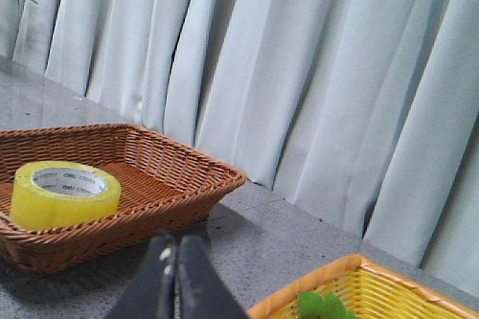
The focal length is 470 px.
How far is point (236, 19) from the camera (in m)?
0.787
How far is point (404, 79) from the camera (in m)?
0.613
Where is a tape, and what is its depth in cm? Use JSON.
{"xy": [45, 204], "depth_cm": 44.4}
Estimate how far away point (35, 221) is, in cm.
44.6
